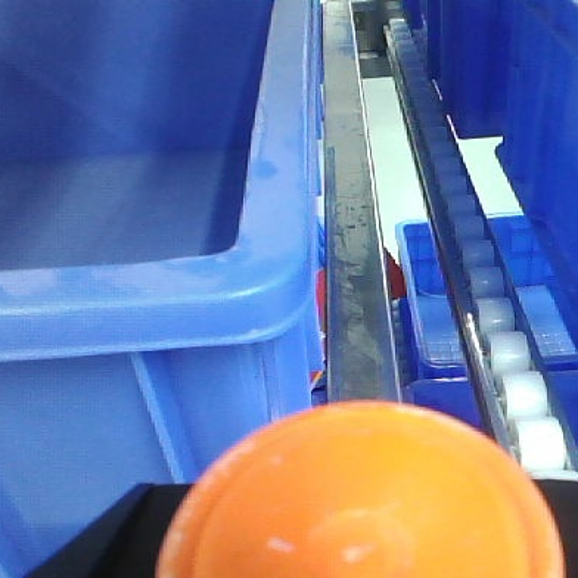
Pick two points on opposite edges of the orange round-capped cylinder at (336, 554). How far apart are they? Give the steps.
Physical size: about 4.4 cm
Endpoints: (159, 554), (563, 554)
Size in the image = 563 - 159 = 404 px
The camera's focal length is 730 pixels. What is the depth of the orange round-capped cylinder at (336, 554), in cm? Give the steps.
Depth = focal length * physical size / size in the image = 730 * 4.4 / 404 = 8.0 cm
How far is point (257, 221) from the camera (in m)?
0.189
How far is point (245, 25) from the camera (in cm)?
53.4
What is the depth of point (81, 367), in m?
0.186
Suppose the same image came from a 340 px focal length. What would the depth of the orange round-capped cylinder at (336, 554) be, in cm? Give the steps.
Depth = focal length * physical size / size in the image = 340 * 4.4 / 404 = 3.7 cm
